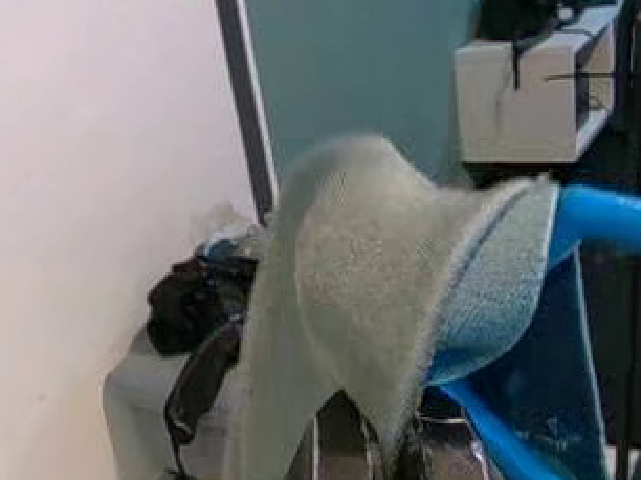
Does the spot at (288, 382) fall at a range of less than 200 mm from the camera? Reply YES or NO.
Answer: YES.
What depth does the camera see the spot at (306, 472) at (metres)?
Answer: Somewhere near 0.081 m.
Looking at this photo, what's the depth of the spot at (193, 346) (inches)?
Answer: The depth is 47.0 in.
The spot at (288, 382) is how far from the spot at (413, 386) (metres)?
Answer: It's about 0.039 m.
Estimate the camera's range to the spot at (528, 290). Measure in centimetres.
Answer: It's 9.2 cm away.
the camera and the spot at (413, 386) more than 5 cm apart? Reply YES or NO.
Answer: YES.
